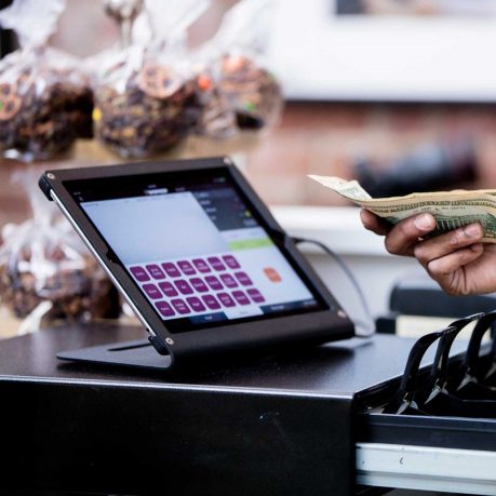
(1) Tell me the distance between the plastic treat bag near (151, 75) and the tablet near (197, 257). Answer in m.
Solution: 0.29 m
(2) Would you say pixel (52, 282) sits under 0.8 m away from the camera?
Solution: no
(3) Report the depth value at the plastic treat bag near (151, 75). Answer in m.
Solution: 1.79 m
(4) Would you say the tablet stand base sits under 3 m away from the camera?
Solution: yes
(5) How far away from the viewer does the tablet sit in m?
Solution: 1.56 m
(6) From this vantage point, how far off is pixel (202, 283) in m?
Solution: 1.55 m
(7) how about pixel (155, 279), is it farther than 2.3 m from the camera
Solution: no
